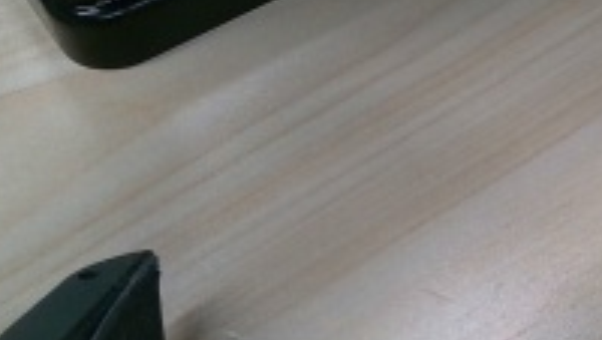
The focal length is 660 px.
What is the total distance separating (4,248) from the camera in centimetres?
11.8

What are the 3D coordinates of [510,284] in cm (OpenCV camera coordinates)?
(3.6, 1.9, 10.7)

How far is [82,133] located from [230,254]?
41 millimetres

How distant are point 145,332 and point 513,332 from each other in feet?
0.189

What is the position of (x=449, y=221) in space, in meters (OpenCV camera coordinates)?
(0.027, 0.009, 0.115)

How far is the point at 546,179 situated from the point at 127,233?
7.7 cm

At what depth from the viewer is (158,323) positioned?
0.291 ft

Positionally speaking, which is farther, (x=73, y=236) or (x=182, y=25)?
(x=182, y=25)

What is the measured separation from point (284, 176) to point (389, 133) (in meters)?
0.022

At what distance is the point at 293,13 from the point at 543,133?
6.0 cm

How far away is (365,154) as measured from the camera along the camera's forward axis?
125mm

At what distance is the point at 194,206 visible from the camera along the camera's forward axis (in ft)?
0.395

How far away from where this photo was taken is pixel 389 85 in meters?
0.134

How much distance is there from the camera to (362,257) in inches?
4.42

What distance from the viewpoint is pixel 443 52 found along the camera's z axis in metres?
0.139

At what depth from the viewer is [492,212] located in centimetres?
11.6

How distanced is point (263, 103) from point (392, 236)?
0.039m

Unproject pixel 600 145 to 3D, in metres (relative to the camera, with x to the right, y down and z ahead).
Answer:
(0.058, -0.005, 0.123)

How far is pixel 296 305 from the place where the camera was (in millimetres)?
108
